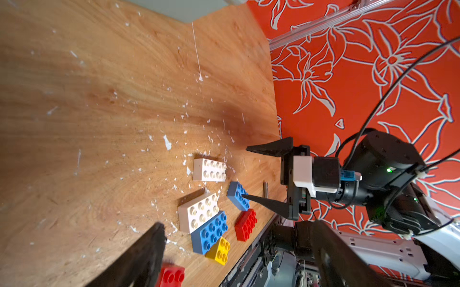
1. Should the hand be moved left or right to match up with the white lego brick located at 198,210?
left
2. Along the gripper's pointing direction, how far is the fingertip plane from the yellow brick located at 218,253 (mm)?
approximately 86 millimeters
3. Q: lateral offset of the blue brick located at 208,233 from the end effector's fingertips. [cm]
left: 3.5 centimeters
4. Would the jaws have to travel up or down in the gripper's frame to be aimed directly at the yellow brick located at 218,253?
down
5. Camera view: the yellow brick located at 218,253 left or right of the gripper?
left
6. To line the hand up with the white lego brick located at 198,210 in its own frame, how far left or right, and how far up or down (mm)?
left: 47 millimeters and down: 100 millimeters
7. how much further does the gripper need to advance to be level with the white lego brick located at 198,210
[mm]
approximately 98 millimeters
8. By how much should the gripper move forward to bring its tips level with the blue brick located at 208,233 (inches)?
approximately 3.4 inches
